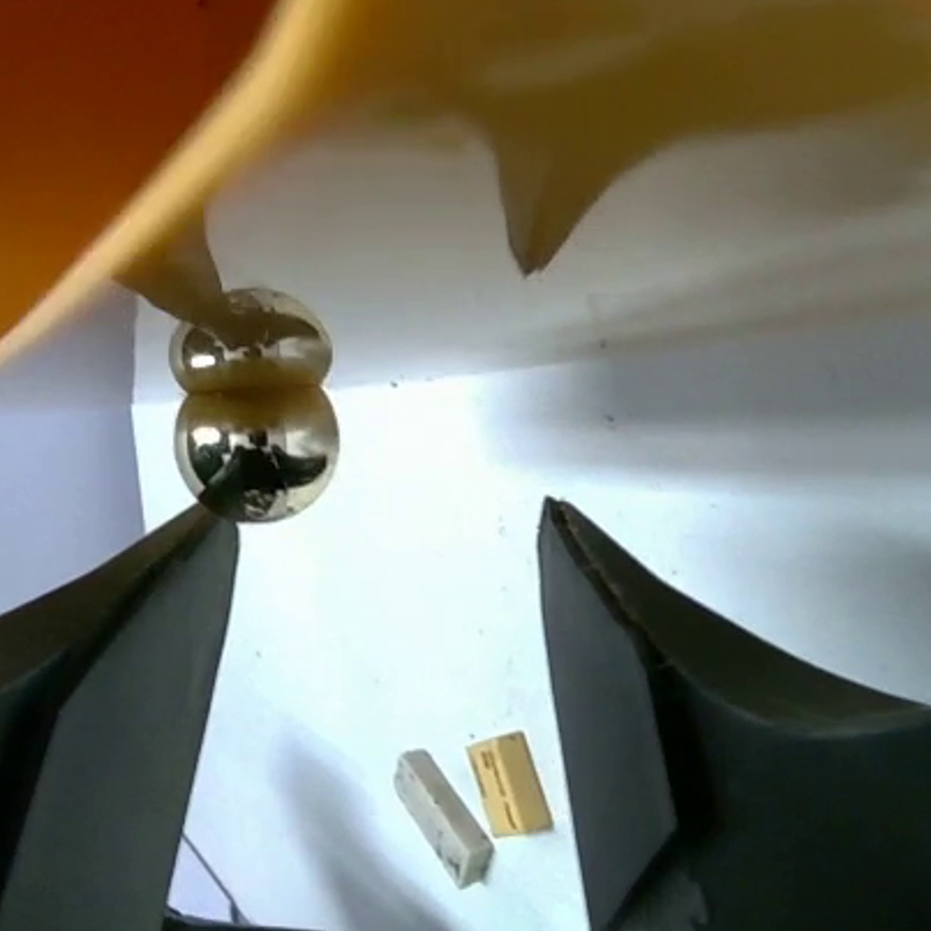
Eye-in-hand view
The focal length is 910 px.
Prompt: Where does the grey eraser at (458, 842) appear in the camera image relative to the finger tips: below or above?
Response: Below.

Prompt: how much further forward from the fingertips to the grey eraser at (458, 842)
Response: 1.2 cm.

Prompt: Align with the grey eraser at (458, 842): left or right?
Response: Right.

